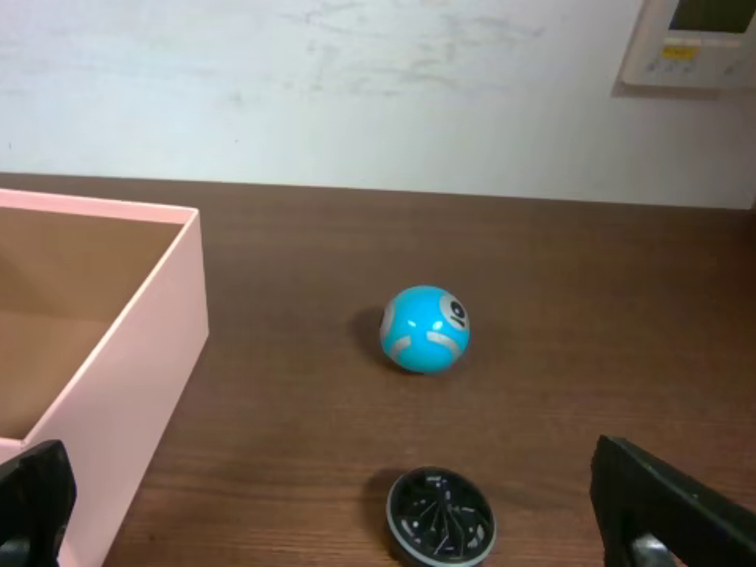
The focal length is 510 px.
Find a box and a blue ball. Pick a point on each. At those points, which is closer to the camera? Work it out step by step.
Box: at (13, 300), depth ≈ 38.4 cm
Blue ball: at (426, 323), depth ≈ 32.6 cm
Comparison: 32.6 < 38.4
Answer: blue ball
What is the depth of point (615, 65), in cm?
54.8
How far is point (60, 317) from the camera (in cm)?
38.6
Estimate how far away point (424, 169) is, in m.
0.611
